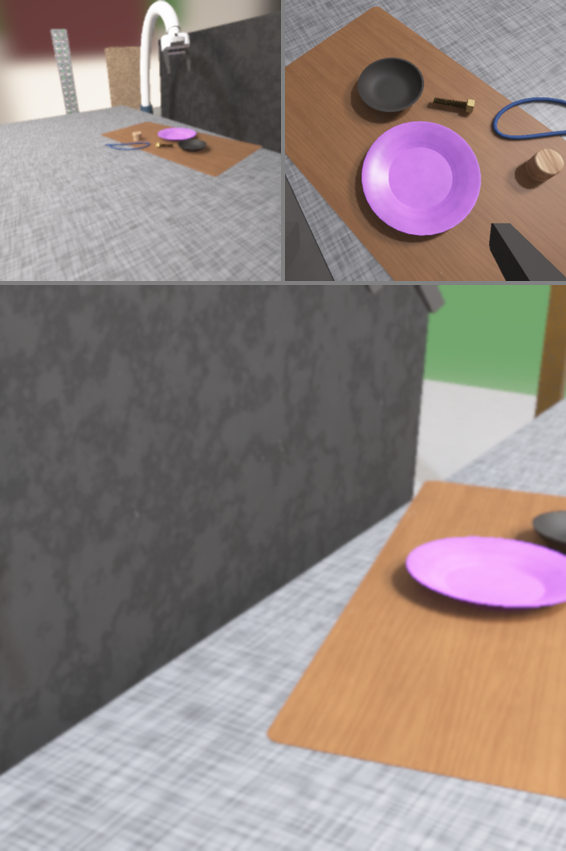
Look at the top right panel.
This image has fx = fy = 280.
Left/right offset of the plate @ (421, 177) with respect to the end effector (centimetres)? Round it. Right by 3 centimetres.
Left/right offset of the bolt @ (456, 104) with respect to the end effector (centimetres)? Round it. Right by 9 centimetres.
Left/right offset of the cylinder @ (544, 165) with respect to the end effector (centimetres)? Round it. Right by 18 centimetres.
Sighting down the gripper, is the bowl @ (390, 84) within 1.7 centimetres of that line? No.
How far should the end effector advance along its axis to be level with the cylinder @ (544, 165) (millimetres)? 225 millimetres.
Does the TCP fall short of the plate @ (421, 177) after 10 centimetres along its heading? Yes.
